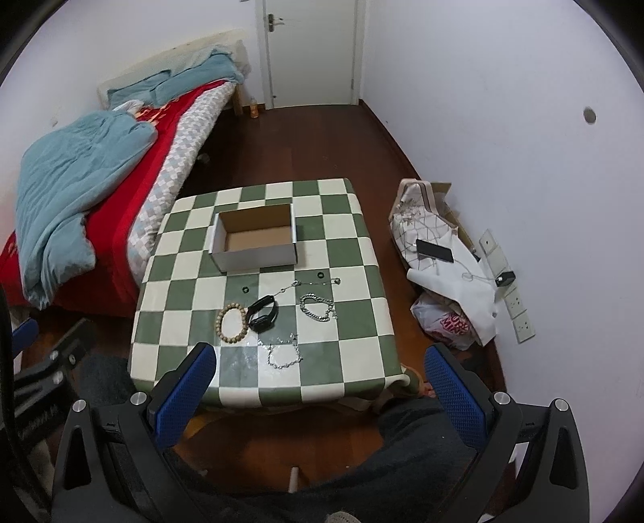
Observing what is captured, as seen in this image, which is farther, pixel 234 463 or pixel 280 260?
pixel 234 463

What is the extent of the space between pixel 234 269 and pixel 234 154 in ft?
4.606

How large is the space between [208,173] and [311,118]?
3.477ft

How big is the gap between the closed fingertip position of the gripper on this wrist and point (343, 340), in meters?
0.330

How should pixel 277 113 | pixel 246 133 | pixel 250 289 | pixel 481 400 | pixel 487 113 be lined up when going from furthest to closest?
pixel 277 113, pixel 246 133, pixel 487 113, pixel 250 289, pixel 481 400

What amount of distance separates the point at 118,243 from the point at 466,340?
3.842ft

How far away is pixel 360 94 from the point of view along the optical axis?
1980mm

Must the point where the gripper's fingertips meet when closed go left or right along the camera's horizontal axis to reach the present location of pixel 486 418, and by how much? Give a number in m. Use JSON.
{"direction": "right", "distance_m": 0.052}

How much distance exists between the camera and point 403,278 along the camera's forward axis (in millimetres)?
1032

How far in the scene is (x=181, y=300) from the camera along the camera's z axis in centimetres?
48.4

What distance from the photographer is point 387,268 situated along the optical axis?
3.463ft

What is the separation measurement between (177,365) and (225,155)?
1596 mm

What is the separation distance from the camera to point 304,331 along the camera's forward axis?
455mm

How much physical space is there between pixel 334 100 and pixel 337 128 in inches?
23.94

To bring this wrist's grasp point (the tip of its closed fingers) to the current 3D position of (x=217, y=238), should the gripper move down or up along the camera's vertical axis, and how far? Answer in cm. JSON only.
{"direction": "up", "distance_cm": 11.3}

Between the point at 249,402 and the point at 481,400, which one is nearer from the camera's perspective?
the point at 481,400

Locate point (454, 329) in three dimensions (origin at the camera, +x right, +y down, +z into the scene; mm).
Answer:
(448, 186, 732)

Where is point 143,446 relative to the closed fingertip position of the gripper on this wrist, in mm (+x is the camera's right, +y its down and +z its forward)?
(-50, 11, -87)

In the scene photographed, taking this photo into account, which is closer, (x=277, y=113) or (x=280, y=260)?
(x=280, y=260)

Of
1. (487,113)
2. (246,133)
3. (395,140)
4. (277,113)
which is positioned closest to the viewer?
(487,113)

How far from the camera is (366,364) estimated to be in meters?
0.421

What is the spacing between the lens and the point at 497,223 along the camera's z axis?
2.383 feet

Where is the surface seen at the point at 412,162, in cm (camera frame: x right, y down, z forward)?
(56.6, -67.9, 134.0)

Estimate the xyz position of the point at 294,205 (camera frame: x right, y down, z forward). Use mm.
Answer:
(-67, -179, 633)

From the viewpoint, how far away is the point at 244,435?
2.225 feet

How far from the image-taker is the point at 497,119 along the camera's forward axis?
57.6 cm

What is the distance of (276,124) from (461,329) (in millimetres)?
2003
